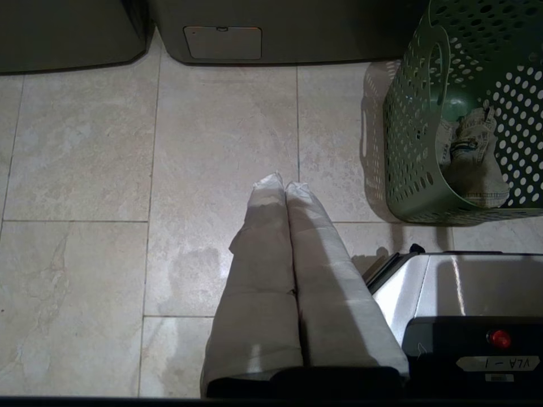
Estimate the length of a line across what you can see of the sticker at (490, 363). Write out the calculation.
True span ≈ 12.1 cm
Opposite edges: (456, 363), (538, 363)
Span in the image = 538 − 456 = 82 px
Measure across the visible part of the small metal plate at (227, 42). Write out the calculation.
True span ≈ 16.6 cm
Opposite edges: (187, 42), (260, 43)
Span in the image = √((260 − 187)² + (43 − 42)²) = 73 px
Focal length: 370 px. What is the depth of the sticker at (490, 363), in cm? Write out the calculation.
Depth = focal length × true span / span in the image = 370 × 12.1 / 82 = 54.6 cm
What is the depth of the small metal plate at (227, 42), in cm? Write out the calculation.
Depth = focal length × true span / span in the image = 370 × 16.6 / 73 = 84.1 cm
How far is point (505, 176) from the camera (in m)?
0.748
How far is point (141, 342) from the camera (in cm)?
80.9
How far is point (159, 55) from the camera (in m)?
0.934
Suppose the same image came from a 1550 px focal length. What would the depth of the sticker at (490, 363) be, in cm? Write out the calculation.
Depth = focal length × true span / span in the image = 1550 × 12.1 / 82 = 228.7 cm
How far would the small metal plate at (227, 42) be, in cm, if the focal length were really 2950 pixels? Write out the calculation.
Depth = focal length × true span / span in the image = 2950 × 16.6 / 73 = 670.8 cm
